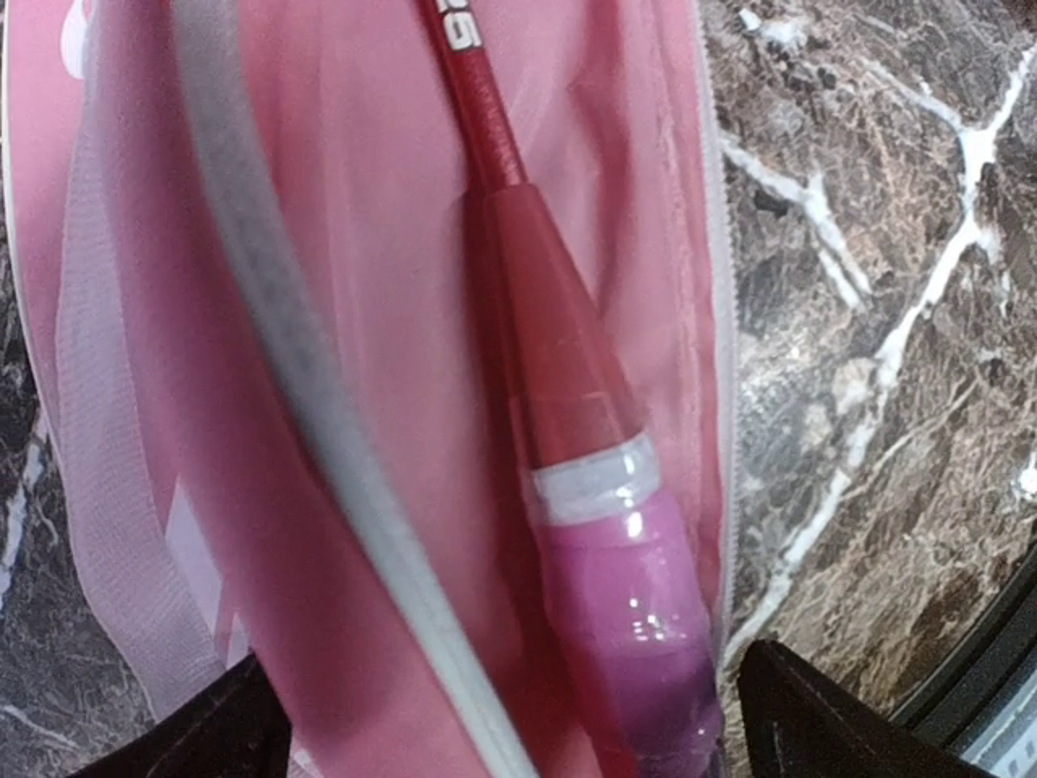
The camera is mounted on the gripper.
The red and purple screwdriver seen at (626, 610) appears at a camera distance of 0.08 metres.
